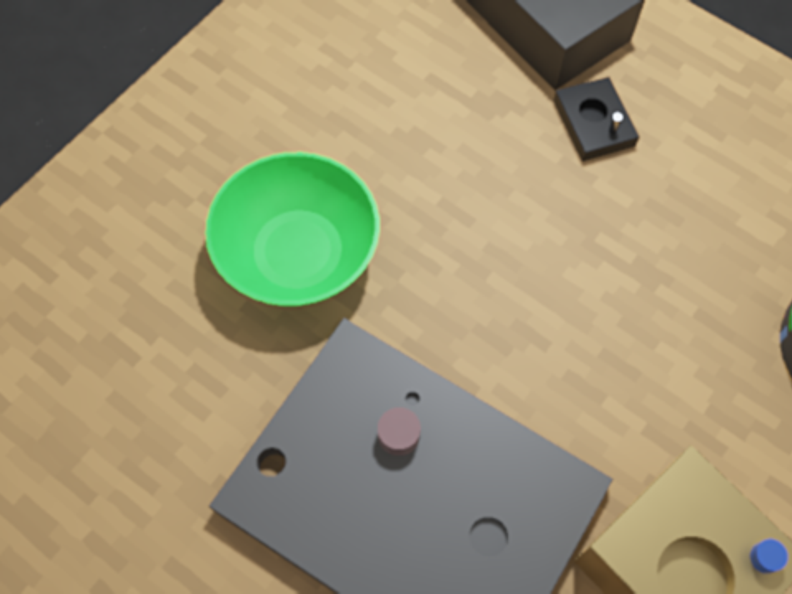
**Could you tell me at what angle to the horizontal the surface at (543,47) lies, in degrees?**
Roughly 90°.

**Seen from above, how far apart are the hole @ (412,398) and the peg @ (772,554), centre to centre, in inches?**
Roughly 9 in.

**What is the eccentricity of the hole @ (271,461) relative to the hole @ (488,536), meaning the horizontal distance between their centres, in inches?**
Roughly 6 in.

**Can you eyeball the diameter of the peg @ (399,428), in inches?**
Roughly 1 in.

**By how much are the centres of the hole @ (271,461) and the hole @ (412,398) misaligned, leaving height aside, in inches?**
Roughly 4 in.

